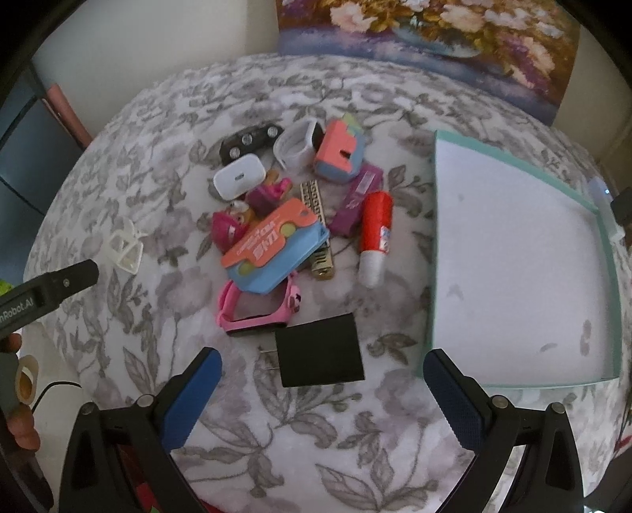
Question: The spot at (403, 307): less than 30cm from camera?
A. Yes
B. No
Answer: A

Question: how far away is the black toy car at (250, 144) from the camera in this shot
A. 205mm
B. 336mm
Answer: A

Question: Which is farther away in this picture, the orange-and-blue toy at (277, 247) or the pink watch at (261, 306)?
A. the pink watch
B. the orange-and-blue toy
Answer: A

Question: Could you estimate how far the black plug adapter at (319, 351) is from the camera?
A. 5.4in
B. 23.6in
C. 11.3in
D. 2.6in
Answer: A

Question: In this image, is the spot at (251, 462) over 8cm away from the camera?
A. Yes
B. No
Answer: A

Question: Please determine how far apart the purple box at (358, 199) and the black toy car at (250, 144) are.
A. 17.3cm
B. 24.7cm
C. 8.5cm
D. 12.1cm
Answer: D

